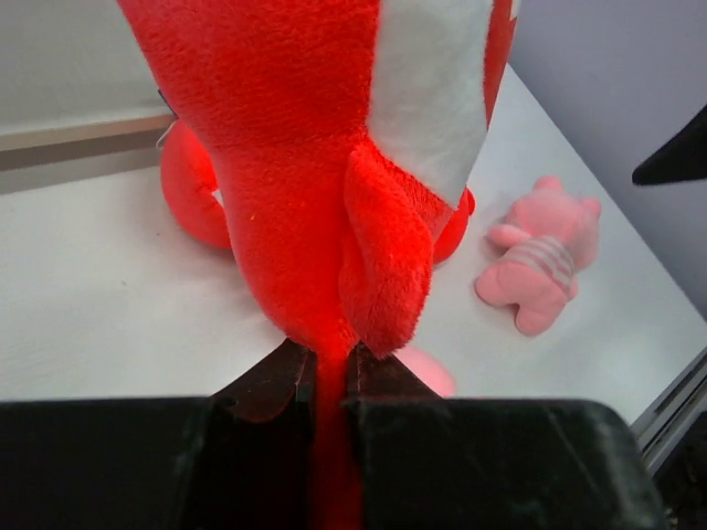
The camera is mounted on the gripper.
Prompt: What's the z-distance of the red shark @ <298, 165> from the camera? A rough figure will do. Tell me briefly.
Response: Roughly 97 millimeters from the viewpoint.

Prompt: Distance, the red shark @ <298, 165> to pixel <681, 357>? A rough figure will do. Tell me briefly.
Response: Around 682 millimeters.

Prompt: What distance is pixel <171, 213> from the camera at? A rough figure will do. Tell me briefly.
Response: 384 millimeters, roughly.

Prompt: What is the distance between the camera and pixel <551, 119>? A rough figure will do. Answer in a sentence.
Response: It's roughly 749 millimeters from the lens.

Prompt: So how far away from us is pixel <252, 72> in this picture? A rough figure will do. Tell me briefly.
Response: Looks like 84 millimeters.

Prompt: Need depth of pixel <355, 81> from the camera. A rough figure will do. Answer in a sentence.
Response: I'd estimate 87 millimeters.

